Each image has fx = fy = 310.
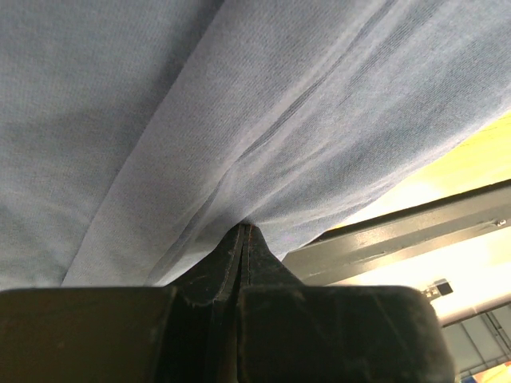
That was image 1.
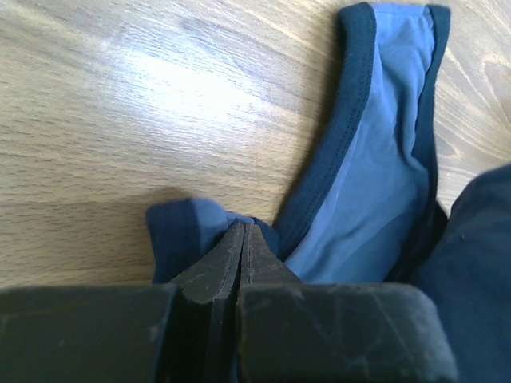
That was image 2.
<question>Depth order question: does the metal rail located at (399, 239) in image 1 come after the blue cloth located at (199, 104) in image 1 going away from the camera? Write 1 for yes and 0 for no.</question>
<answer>1</answer>
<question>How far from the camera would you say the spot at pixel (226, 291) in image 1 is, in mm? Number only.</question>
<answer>71</answer>
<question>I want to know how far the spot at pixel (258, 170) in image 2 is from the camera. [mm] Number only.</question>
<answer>148</answer>
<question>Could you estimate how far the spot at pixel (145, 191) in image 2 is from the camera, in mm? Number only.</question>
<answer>118</answer>
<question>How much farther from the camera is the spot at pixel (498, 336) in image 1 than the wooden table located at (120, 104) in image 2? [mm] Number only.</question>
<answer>1637</answer>
